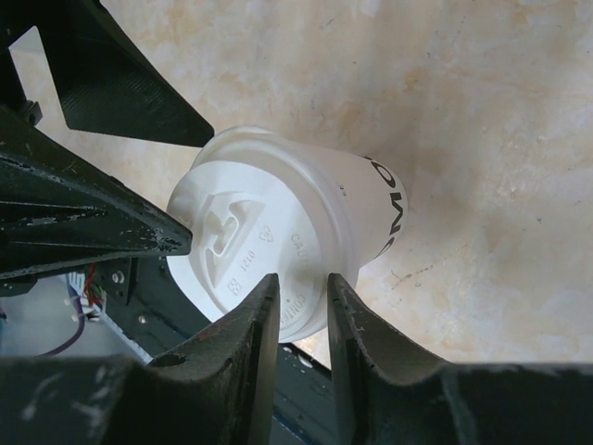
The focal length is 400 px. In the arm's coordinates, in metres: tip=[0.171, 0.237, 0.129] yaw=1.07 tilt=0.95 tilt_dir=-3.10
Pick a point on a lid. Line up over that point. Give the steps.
Lid: pixel (237, 241)
Spot straight below the gripper: (303, 280)
Error right in the image ≈ -0.029 m
Error up in the image ≈ 0.013 m
Image right, in the arm's axes = (cos(yaw), sin(yaw)) = (cos(1.07), sin(1.07)) = (0.480, 0.877)
Image up, in the arm's axes = (-sin(yaw), cos(yaw)) = (-0.877, 0.480)
Move = error right × image right + error up × image up = -0.029 × (0.480, 0.877) + 0.013 × (-0.877, 0.480) = (-0.025, -0.019) m
Target = tip + move = (0.171, 0.237) + (-0.025, -0.019) = (0.146, 0.218) m
Length of the move = √((-0.025)² + (-0.019)²) = 0.031 m
Lined up before the move (within 0.02 m)? 0.031 ≥ 0.02, so no
